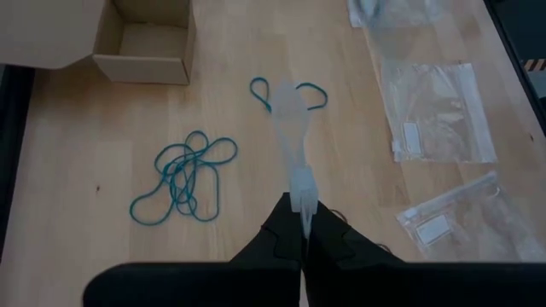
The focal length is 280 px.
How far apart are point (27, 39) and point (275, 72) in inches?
11.45

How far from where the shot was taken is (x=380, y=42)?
43.7 cm

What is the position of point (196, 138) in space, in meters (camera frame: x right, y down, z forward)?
(-0.100, -0.022, 0.353)

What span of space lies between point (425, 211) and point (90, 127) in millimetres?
439

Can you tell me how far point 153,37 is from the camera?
394 millimetres

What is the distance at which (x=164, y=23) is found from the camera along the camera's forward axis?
15.72 inches

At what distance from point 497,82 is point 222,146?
0.444 meters

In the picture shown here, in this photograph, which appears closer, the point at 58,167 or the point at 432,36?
the point at 58,167

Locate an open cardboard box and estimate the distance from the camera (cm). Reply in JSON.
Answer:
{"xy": [146, 38], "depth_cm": 39.2}

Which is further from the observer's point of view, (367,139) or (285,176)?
(367,139)

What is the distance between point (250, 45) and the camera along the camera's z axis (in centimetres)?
40.9

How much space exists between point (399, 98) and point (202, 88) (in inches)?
11.21

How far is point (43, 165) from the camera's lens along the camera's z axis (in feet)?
1.057

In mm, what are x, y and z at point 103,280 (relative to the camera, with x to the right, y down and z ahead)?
(-22, 16, 35)

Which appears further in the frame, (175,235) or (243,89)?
(243,89)

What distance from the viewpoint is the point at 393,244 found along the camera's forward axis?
33.7 centimetres

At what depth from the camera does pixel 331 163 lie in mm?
362

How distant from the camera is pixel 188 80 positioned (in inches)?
14.53
